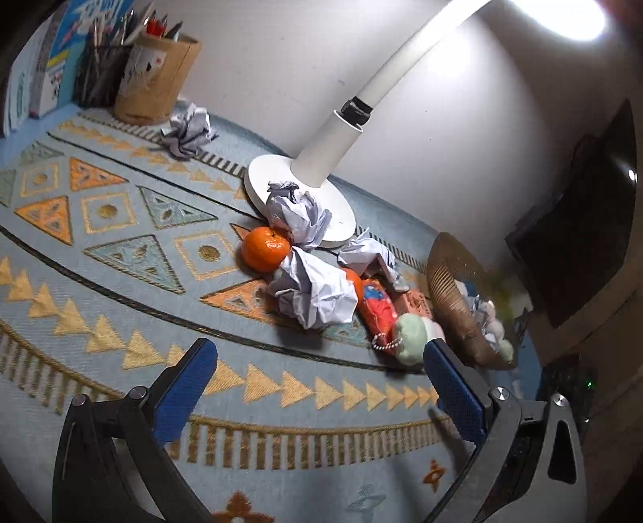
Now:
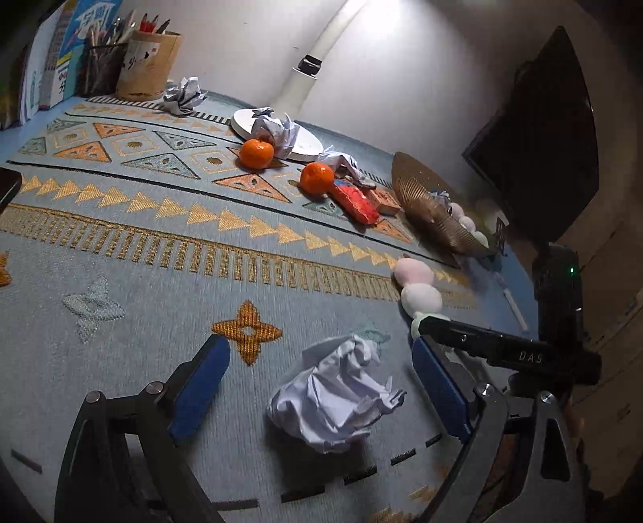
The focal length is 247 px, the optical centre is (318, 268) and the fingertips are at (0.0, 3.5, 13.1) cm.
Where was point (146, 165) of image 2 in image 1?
[115, 260]
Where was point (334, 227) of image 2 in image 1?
[352, 363]
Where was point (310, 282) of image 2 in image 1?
[311, 457]
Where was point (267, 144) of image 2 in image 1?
[283, 240]
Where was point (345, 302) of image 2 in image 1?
[348, 472]
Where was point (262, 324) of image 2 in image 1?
[253, 514]
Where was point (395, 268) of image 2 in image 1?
[411, 407]
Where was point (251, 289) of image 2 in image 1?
[243, 477]
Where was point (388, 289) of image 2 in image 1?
[398, 440]
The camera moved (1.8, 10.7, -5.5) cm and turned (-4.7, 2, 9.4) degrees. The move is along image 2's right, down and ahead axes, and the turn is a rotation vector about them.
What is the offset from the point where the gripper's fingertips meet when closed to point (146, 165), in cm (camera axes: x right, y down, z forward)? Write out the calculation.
Same point in image 1: (115, 260)
Lens distortion: too large to triangulate
Estimated depth ≈ 18.1 cm
Right of the camera ≈ -16.6 cm
Down from the camera ≈ -9.9 cm
From the fingertips = (right, down, depth) − fingertips = (-16.6, -9.9, 18.1) − (0.0, 3.5, 13.1) = (-16.6, -13.4, 5.0) cm
Would closing now pinch that exact spot? no
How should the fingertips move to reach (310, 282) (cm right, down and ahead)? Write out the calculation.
Same point in image 1: (311, 457)
Lens distortion: too large to triangulate
Estimated depth ≈ 19.8 cm
Right of the camera = (x − centre x) × depth ÷ focal length = (310 − 318) × 19.8 ÷ 247 = -0.6 cm
Down from the camera = (y − centre y) × depth ÷ focal length = (282 − 268) × 19.8 ÷ 247 = 1.1 cm
From the fingertips = (right, down, depth) − fingertips = (-0.6, 1.1, 19.8) − (0.0, 3.5, 13.1) = (-0.6, -2.4, 6.7) cm
Would closing now pinch that exact spot? no
